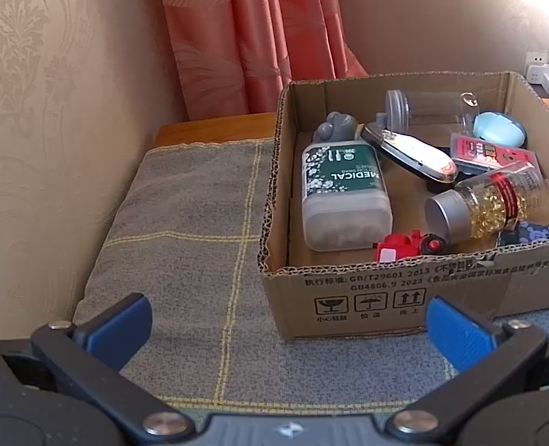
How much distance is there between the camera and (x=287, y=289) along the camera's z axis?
0.810 ft

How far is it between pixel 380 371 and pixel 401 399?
2.5 cm

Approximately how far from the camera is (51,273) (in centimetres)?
33.1

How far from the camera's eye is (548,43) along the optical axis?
39.02 inches

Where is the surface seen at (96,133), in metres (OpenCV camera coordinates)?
(-0.187, -0.091, 0.411)

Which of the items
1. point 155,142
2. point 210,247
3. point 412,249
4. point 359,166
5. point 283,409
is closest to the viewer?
point 283,409

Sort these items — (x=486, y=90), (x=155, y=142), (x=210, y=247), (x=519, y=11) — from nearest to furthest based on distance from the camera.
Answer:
(x=210, y=247) → (x=486, y=90) → (x=155, y=142) → (x=519, y=11)

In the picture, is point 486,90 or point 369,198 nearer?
point 369,198

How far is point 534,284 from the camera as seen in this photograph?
0.24m

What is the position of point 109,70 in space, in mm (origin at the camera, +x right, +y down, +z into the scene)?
(-187, -169, 431)

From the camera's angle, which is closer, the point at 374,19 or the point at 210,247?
the point at 210,247

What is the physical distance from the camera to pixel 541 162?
0.35 m

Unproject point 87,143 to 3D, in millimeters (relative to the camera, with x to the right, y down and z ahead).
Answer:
(-189, -77, 395)

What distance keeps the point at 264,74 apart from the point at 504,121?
0.33 meters

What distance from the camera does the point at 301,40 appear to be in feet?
2.37

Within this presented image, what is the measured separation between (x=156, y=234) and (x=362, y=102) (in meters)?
0.24

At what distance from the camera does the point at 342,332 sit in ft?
0.92

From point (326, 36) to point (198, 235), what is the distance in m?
0.52

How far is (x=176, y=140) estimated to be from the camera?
0.51 meters

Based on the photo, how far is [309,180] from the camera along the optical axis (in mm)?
319

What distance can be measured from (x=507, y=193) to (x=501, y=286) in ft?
0.25

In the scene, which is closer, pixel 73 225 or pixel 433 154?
pixel 433 154

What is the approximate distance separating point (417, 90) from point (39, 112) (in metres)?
0.36
